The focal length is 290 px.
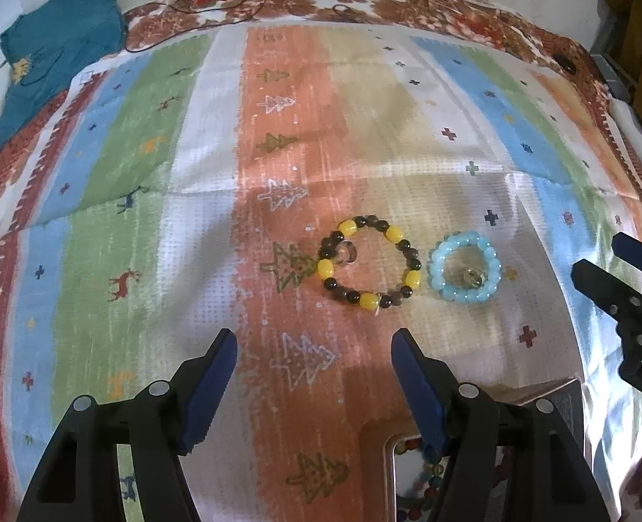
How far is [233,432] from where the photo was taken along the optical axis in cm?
15.0

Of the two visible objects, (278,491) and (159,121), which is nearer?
(278,491)

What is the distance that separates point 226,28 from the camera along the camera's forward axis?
15.05 inches

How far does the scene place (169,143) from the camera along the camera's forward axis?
0.820 feet

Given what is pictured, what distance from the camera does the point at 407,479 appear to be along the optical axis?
0.463ft

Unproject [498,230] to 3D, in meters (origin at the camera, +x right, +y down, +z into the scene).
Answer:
(0.166, -0.029, 0.228)

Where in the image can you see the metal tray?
[389,504]

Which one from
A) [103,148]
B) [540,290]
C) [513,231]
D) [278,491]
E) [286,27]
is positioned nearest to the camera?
[278,491]

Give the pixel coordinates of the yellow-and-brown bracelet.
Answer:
[368,268]

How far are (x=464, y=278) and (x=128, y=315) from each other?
0.27 meters

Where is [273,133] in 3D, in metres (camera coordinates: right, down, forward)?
(-0.047, -0.128, 0.262)

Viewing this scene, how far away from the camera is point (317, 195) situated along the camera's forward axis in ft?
0.77

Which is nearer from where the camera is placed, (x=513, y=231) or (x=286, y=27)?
(x=513, y=231)

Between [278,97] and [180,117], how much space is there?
0.12 m

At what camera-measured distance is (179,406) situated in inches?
2.67

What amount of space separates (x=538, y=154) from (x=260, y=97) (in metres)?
0.37

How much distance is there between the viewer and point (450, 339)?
191mm

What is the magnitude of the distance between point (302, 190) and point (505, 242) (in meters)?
0.19

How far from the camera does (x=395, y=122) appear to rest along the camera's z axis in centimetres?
27.7
